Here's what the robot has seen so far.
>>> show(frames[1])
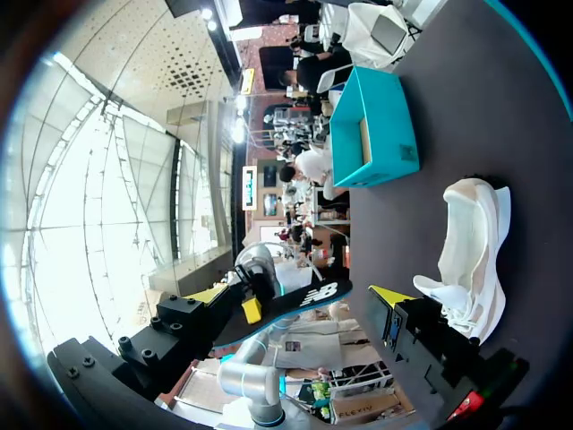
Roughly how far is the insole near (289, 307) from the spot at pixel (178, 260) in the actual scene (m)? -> Around 6.41 m.
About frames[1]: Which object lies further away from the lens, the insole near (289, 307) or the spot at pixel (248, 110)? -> The spot at pixel (248, 110).
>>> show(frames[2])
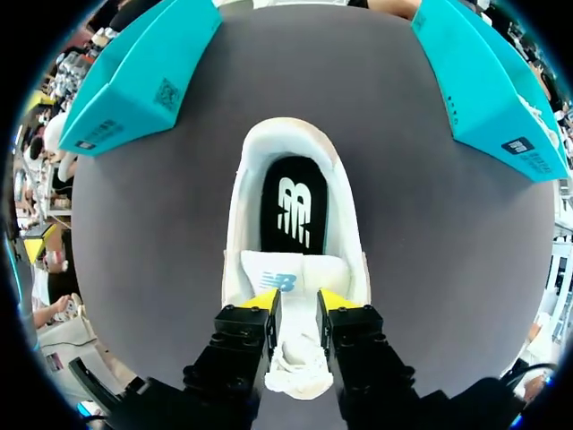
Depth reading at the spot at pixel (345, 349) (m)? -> Around 0.06 m.
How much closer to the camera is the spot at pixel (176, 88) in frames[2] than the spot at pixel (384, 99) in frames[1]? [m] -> 0.19 m.
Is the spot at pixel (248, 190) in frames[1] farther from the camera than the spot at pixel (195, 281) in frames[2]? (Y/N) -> Y.
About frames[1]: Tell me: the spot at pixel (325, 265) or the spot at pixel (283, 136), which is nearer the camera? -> The spot at pixel (325, 265).
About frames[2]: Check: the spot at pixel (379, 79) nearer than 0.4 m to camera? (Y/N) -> Y.
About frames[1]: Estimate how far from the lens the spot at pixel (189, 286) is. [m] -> Around 4.94 m.
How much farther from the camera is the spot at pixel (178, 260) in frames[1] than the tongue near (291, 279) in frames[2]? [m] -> 5.06 m.
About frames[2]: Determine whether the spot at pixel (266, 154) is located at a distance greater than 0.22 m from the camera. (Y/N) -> N.
